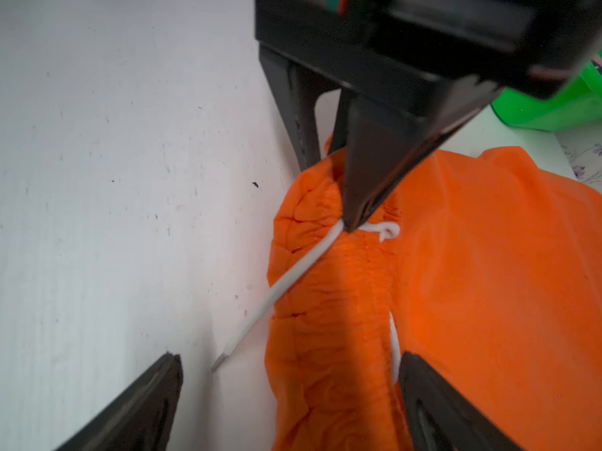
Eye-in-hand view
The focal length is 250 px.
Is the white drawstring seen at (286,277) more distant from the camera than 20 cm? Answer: No
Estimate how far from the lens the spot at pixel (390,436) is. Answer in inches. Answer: Roughly 4.0 in
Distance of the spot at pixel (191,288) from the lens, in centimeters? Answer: Roughly 13.8 cm
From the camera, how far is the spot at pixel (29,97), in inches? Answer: Roughly 5.1 in
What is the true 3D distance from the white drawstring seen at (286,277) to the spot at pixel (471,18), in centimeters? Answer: Roughly 10.1 cm
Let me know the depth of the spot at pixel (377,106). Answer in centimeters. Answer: Roughly 8.4 cm
